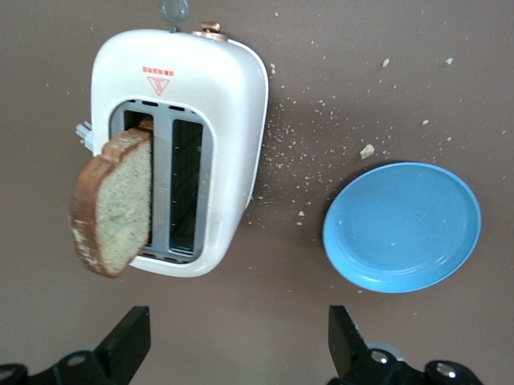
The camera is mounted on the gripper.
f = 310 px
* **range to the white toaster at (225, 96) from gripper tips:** 6.1 inches
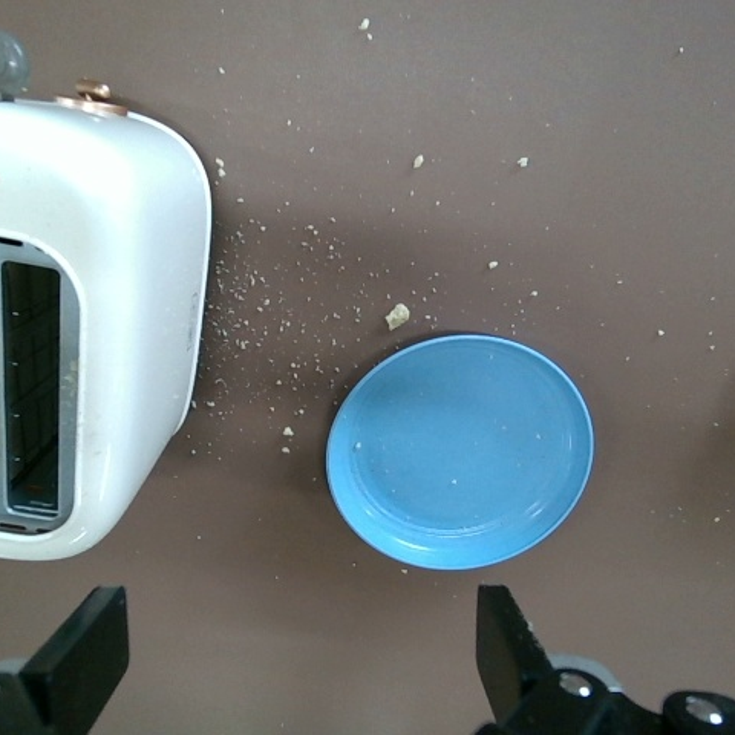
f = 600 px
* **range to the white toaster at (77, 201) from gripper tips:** 7.1 inches
